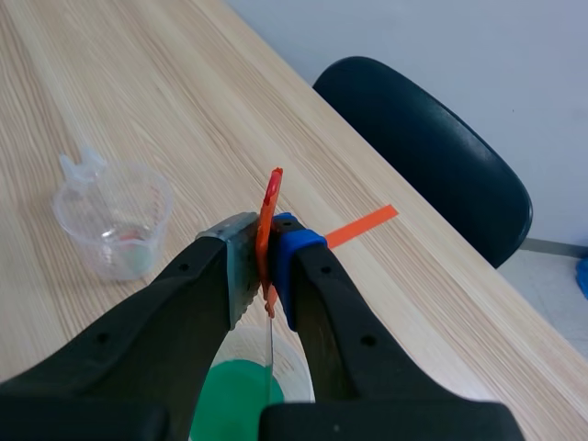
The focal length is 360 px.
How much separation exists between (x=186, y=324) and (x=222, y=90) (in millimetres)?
562

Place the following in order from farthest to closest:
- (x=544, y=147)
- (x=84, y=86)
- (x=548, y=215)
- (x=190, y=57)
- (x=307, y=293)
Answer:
(x=548, y=215)
(x=544, y=147)
(x=190, y=57)
(x=84, y=86)
(x=307, y=293)

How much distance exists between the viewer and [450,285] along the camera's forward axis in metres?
0.46

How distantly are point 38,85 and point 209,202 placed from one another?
30.4cm

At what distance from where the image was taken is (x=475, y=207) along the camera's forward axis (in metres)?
0.53

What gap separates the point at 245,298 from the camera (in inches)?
4.72

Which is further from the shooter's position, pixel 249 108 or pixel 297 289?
pixel 249 108

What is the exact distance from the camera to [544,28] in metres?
0.85

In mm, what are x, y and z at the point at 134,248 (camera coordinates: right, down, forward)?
(-139, 25, 301)

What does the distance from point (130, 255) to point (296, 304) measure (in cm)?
25.3

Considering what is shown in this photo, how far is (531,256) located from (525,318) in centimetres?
141.4

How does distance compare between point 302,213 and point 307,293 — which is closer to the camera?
point 307,293

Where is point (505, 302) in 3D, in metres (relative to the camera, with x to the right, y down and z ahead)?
(0.267, 0.109, 0.461)

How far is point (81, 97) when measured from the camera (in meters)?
0.49

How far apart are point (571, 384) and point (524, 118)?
885 millimetres

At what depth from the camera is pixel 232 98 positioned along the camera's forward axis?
0.58 m

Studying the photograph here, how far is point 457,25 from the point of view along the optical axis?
2.770ft

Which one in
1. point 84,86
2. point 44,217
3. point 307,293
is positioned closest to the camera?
point 307,293

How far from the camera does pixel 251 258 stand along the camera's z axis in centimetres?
11.9

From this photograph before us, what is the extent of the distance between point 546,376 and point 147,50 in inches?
29.07

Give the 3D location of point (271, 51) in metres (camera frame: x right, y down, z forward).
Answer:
(-0.055, -0.326, 0.699)

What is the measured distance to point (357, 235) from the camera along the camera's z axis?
46.6 cm

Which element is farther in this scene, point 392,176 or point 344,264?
point 392,176
